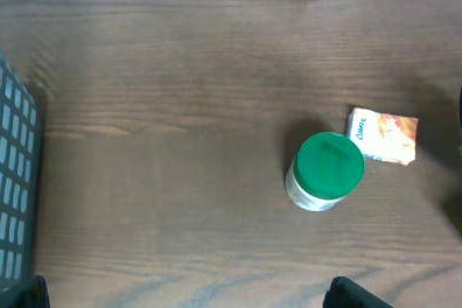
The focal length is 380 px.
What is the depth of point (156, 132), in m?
0.49
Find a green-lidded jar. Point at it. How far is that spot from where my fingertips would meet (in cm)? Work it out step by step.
Where the fingertips would meet: at (179, 297), depth: about 9.5 cm
Green-lidded jar: at (327, 168), depth: about 37.1 cm
Forward = object depth - fingertip depth = 37.1 - 9.5 = 27.6 cm
Right of the fingertips: about 14.2 cm
Down from the fingertips: about -2.9 cm
Total distance = sqrt(forward^2 + right^2 + down^2) = sqrt(27.6^2 + 14.2^2 + (-2.9)^2) = 31.2 cm
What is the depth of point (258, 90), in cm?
49.9
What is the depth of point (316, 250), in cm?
43.0
